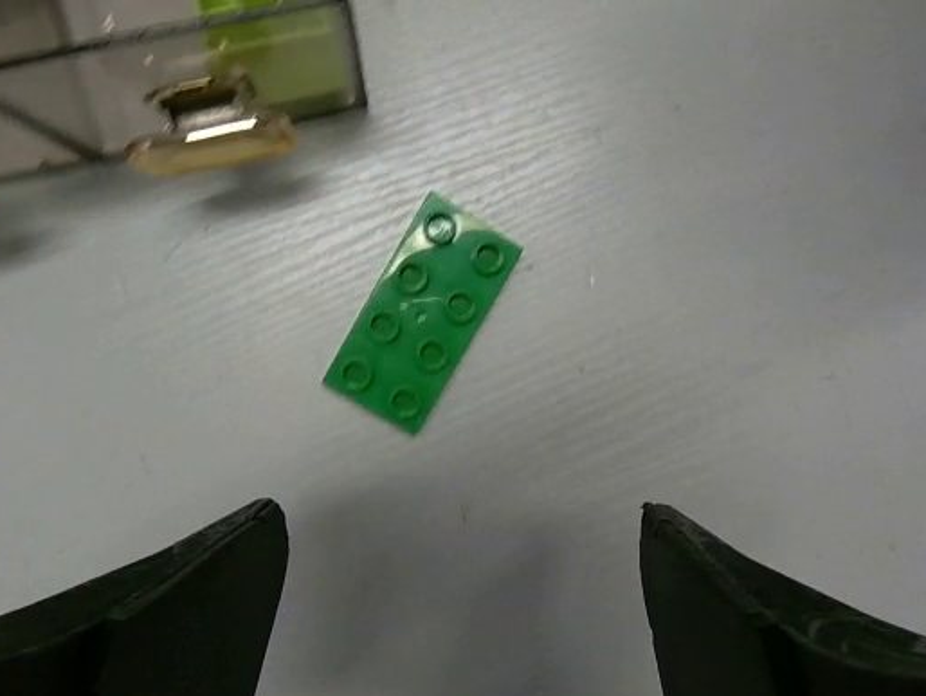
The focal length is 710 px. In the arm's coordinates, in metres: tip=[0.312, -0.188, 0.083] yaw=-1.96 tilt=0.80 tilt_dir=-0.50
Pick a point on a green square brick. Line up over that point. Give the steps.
Green square brick: pixel (429, 305)
Where the gripper would land: (444, 473)
Offset right in the picture ≈ -0.004 m
Offset up in the picture ≈ 0.050 m
Picture right, in the arm's axes = (cos(yaw), sin(yaw)) = (cos(-1.96), sin(-1.96)) = (-0.379, -0.925)
Picture up, in the arm's axes = (-sin(yaw), cos(yaw)) = (0.925, -0.379)
Move = offset right * picture right + offset up * picture up = -0.004 * (-0.379, -0.925) + 0.050 * (0.925, -0.379) = (0.048, -0.015) m
Goal = tip + move = (0.312, -0.188) + (0.048, -0.015) = (0.360, -0.203) m
Distance to move = sqrt(0.048^2 + (-0.015)^2) = 0.050 m
Lined up before moving (within 0.02 m)? 0.050 >= 0.02, so no
